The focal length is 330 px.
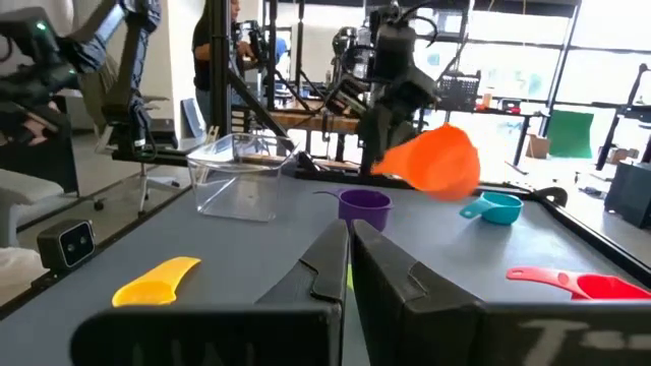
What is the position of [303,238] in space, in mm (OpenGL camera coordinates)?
(-30, -82, -496)

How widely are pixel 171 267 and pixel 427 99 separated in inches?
15.09

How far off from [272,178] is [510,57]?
167.03 inches

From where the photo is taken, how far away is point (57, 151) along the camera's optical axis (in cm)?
256.9

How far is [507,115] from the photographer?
3671 mm

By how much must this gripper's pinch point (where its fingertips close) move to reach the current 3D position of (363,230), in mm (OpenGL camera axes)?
(1, 5, 13)

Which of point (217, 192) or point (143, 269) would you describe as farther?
point (217, 192)

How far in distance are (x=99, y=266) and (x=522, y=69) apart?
451.7 centimetres

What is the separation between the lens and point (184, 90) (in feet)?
9.751

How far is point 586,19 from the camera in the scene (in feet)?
11.887

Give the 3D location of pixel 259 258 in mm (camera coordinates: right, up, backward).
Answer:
(-83, -99, -434)

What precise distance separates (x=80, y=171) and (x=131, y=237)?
3015 millimetres

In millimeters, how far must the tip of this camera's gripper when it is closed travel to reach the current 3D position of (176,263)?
337

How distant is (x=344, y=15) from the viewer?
2836 millimetres

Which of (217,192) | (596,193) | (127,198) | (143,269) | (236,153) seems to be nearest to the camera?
(143,269)

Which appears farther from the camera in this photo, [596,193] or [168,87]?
[596,193]

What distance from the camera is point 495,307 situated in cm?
3.6

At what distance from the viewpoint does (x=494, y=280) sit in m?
0.422

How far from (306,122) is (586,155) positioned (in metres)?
3.671

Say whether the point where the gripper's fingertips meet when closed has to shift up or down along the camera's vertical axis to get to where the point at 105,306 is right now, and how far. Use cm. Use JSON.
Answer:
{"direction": "down", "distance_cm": 10.4}

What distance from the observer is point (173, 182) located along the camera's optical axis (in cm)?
271.4

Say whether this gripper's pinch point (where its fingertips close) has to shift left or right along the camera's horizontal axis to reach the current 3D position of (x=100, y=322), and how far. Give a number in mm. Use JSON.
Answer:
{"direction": "left", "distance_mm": 34}

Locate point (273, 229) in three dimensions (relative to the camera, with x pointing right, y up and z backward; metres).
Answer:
(-0.079, -0.072, -0.518)

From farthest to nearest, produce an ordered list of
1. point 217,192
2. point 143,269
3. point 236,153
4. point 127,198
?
point 127,198 > point 236,153 > point 217,192 > point 143,269

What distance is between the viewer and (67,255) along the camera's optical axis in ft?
1.204

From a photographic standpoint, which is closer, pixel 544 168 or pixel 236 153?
pixel 236 153

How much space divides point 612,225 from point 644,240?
280 mm
